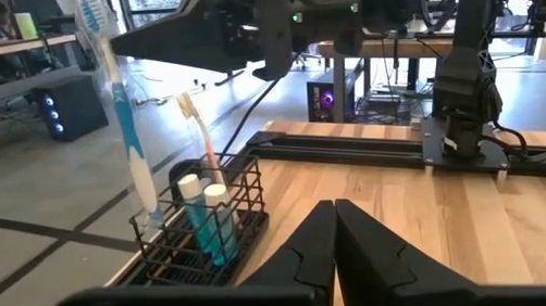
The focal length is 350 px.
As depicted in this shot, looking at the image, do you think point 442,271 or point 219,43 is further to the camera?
point 219,43

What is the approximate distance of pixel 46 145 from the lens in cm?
326.7

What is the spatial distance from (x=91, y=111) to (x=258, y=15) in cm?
369.3

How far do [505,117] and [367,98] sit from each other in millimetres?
1089

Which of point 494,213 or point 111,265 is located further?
point 111,265

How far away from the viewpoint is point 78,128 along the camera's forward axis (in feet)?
11.072

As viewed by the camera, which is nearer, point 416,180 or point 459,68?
point 459,68

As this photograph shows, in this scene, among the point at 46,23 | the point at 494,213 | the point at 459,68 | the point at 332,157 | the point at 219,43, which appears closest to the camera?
the point at 219,43

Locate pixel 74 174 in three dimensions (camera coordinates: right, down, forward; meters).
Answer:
(-1.441, 0.155, 2.693)

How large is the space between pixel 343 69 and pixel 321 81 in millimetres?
759

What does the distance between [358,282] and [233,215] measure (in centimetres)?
34.6

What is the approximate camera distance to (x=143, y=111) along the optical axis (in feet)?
12.997

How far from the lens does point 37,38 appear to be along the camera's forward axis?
3368 millimetres

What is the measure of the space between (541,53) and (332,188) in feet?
14.085

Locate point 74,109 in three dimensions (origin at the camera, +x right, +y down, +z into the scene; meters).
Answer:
(-1.783, -0.398, 3.330)

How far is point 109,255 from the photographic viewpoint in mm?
1786

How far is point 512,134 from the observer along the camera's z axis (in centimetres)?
57.5

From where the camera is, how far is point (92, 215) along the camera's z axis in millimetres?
2146

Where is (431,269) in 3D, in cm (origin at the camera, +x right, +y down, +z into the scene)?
(2.9, 2.1, 6.1)

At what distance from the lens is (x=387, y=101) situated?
112.71 inches

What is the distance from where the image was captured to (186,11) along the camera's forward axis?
0.270m

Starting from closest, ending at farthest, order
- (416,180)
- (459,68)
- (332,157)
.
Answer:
(459,68)
(416,180)
(332,157)

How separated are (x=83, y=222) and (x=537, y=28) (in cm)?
252.6
